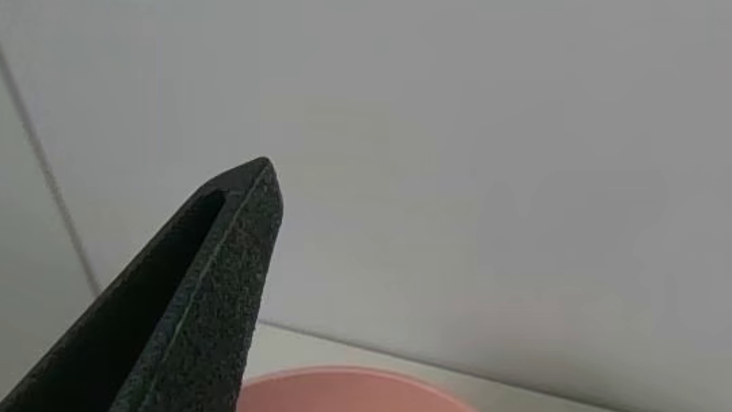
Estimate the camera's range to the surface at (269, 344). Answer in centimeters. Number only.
43.1
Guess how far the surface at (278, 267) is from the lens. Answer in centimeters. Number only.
40.4
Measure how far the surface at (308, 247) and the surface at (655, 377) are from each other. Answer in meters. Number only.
0.158
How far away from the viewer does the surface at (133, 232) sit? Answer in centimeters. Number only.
42.4
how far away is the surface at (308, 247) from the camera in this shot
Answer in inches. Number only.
15.2
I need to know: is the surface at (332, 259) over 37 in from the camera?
no
